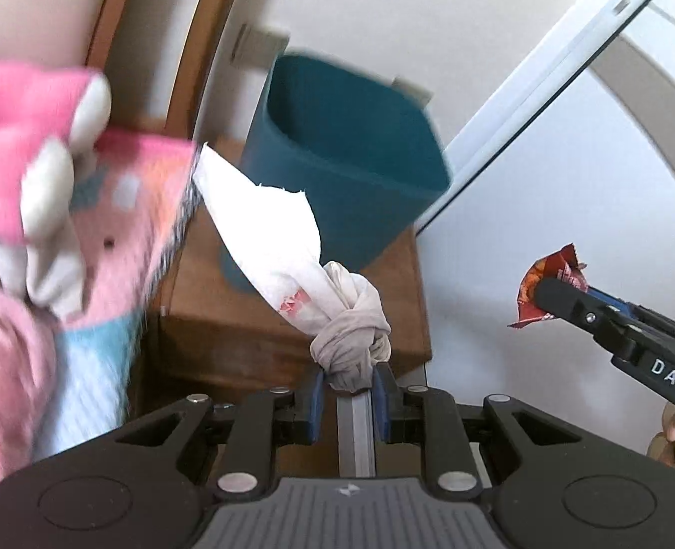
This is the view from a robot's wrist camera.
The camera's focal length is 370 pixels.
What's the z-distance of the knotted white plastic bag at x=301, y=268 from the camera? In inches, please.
5.6
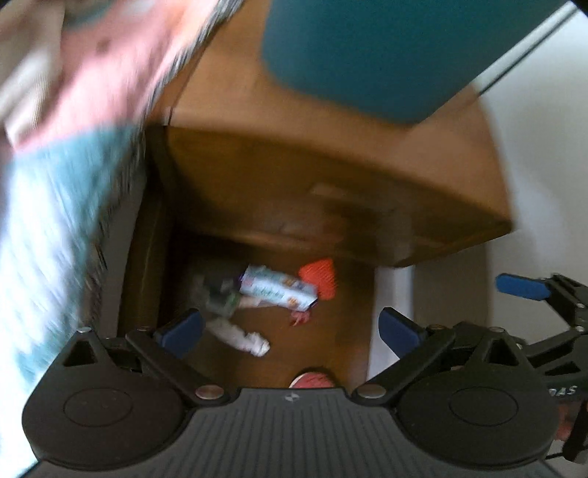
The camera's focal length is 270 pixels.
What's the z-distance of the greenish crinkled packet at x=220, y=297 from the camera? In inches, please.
23.8
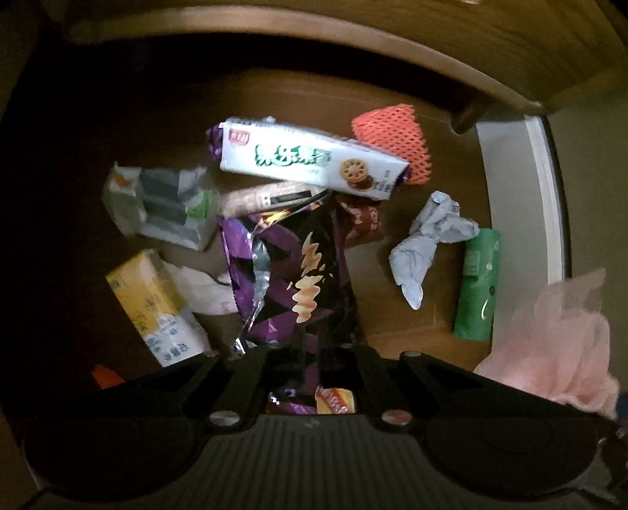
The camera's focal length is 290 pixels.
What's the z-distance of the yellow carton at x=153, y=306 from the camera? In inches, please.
8.6
